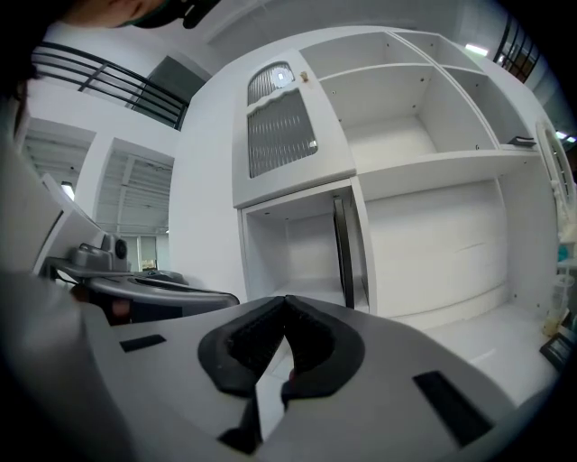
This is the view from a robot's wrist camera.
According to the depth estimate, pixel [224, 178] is 0.809m from the camera.
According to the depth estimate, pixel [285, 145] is 0.292m from the camera.
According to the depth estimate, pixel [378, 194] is 0.373m from the camera.
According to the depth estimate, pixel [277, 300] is 0.100m from the camera.
